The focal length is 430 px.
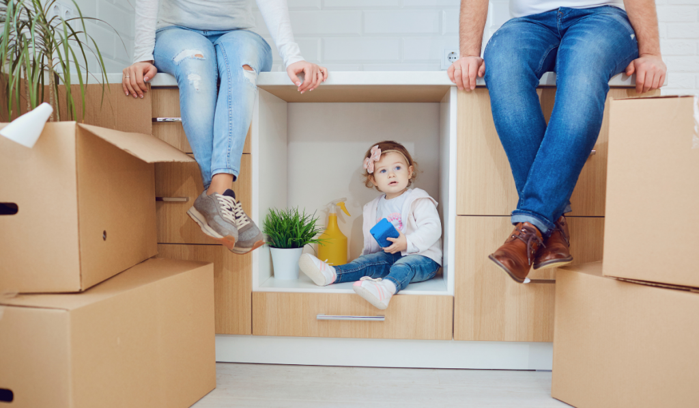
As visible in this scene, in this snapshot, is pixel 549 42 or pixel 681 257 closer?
pixel 681 257

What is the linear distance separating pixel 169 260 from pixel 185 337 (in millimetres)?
188

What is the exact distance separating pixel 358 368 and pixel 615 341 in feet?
2.02

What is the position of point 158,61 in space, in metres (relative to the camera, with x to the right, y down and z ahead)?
(-0.50, -0.37, 1.13)

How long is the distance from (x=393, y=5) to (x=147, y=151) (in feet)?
4.09

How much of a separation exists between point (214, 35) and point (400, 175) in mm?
694

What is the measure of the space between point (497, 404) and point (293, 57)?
0.98 m

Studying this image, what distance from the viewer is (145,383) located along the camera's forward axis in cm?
80

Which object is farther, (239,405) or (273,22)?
(273,22)

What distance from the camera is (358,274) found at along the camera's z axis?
1292mm

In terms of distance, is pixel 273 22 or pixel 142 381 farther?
pixel 273 22

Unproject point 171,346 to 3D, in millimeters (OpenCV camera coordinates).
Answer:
(-362, 290, 878)

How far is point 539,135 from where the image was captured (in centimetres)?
99

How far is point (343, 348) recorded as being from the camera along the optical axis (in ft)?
3.85

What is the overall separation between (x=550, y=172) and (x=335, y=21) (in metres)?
1.18

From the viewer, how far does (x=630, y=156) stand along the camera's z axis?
81cm

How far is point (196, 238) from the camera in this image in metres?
1.17

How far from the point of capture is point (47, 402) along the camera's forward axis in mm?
650

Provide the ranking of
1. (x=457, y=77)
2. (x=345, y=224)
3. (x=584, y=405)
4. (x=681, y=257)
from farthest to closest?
(x=345, y=224) → (x=457, y=77) → (x=584, y=405) → (x=681, y=257)

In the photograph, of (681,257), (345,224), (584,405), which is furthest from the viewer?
(345,224)

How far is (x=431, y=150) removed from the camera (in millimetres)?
1544

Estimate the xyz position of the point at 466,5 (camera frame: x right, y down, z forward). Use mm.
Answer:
(321, -543, 1183)

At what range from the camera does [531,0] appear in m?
1.12
